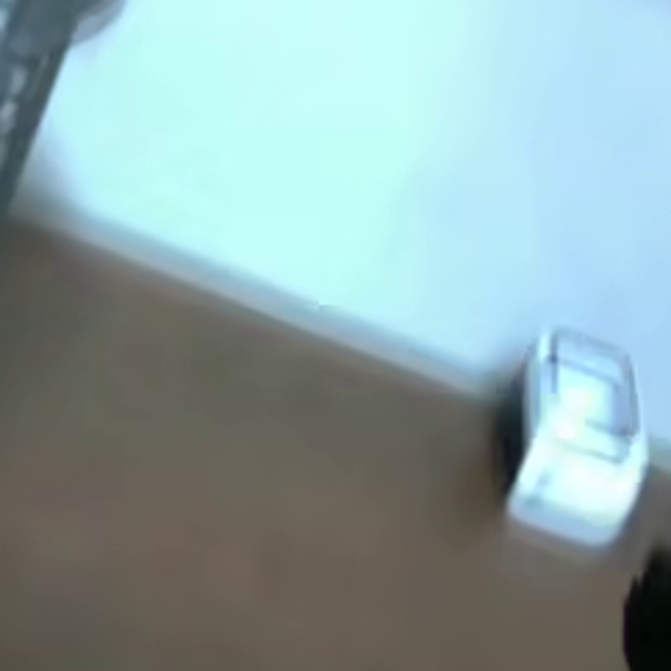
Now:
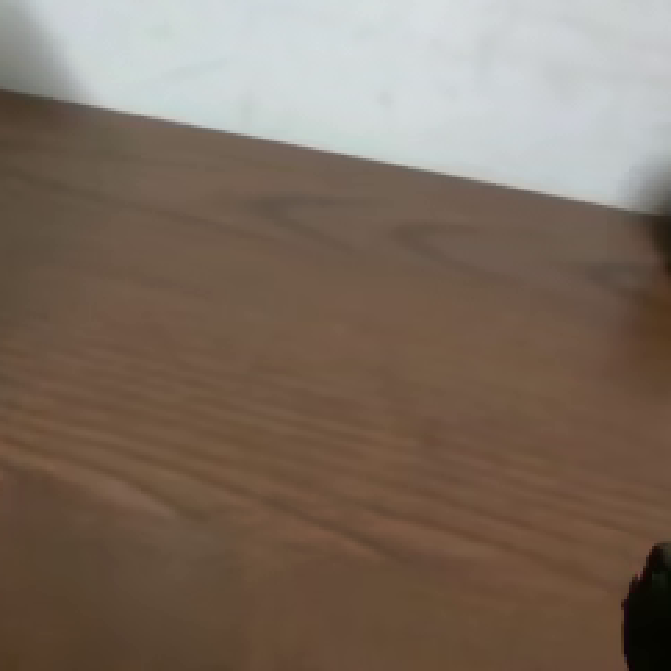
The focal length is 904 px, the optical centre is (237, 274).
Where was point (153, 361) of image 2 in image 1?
[95, 469]
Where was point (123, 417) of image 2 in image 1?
[67, 509]
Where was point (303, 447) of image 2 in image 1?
[185, 551]
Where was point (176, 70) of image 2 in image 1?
[153, 224]
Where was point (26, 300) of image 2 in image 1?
[13, 406]
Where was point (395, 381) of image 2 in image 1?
[260, 511]
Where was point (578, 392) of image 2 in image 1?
[388, 540]
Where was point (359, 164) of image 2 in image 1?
[280, 322]
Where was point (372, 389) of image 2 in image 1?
[243, 515]
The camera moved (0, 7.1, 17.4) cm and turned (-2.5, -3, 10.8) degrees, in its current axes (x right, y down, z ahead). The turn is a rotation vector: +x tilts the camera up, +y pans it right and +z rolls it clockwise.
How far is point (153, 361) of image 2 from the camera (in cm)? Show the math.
Match in image 1: (95, 469)
Lens distortion: small
Without the rotation = (95, 469) rotated by (2.5, 3, -10.8) degrees = (179, 446)
Disparity in y = 446 - 361 = 85 px
Pixels from centre = 446 - 274 = 172 px
Depth = (focal length * move down - pixels from centre * move ahead) / disparity = (904 * 7.1 - 172 * 17.4) / 85 = (6418.4 - 2992.8) / 85 = 3425.6 / 85 = 40.3 cm
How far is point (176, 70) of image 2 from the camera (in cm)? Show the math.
Match in image 1: (153, 224)
Lens distortion: small
Without the rotation = (153, 224) rotated by (2.5, 3, -10.8) degrees = (189, 197)
Disparity in y = 197 - 70 = 127 px
Pixels from centre = 197 - 274 = -77 px
Depth = (focal length * move down - pixels from centre * move ahead) / disparity = (904 * 7.1 - (-77) * 17.4) / 127 = (6418.4 - (-1339.8)) / 127 = 7758.2 / 127 = 61.1 cm
